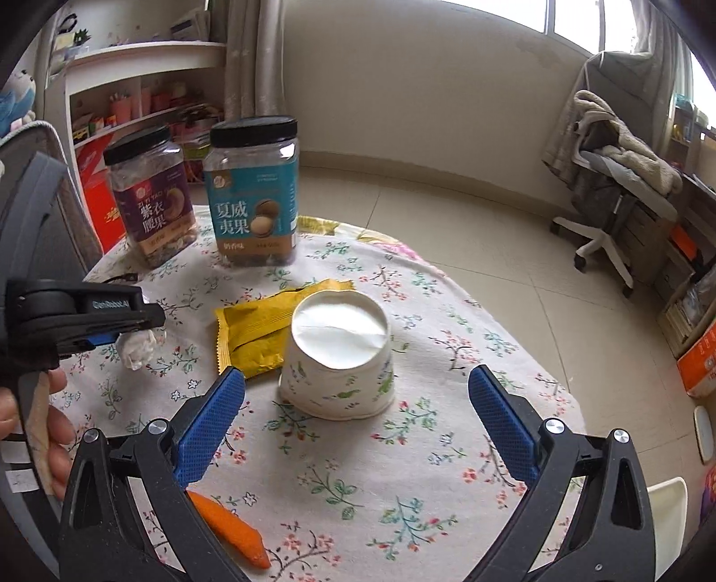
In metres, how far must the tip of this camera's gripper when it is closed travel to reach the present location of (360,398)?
0.04

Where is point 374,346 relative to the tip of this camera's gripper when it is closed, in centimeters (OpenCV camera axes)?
(0.7, -0.9, 0.9)

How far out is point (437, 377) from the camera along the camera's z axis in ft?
0.70

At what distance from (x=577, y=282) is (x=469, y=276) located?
52.6 cm

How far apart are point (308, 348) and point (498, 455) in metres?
0.16

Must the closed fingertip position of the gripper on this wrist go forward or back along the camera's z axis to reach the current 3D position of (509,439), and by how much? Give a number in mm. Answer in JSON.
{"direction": "back", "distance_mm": 59}

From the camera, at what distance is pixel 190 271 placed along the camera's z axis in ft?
0.90

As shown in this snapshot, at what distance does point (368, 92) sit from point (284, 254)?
125.4cm

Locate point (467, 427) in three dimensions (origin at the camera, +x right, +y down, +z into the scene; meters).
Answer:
(0.083, 0.102, 0.180)

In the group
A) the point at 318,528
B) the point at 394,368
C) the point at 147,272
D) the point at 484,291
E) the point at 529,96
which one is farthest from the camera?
the point at 529,96

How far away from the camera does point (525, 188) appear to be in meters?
1.23

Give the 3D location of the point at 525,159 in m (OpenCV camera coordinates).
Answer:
(0.873, -0.699, 1.134)

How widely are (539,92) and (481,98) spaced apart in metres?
0.33

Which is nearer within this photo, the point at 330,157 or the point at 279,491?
the point at 279,491

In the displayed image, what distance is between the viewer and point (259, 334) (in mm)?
204

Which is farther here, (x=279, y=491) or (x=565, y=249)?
(x=565, y=249)

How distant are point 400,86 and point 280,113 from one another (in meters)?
0.60

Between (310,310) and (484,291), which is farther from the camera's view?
(484,291)

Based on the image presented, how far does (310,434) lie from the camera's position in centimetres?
17.1

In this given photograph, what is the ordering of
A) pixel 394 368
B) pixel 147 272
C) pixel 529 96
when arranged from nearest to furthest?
1. pixel 394 368
2. pixel 147 272
3. pixel 529 96

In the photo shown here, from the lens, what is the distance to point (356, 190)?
47.07 inches

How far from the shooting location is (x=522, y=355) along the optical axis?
0.841 ft

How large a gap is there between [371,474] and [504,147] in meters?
1.50

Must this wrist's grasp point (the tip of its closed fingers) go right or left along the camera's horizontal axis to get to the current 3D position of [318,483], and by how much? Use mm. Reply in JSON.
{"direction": "left", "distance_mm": 27}

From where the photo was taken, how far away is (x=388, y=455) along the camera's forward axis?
164mm

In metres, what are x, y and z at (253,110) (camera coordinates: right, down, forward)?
(-0.484, -0.834, 0.999)

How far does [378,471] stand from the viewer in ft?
0.51
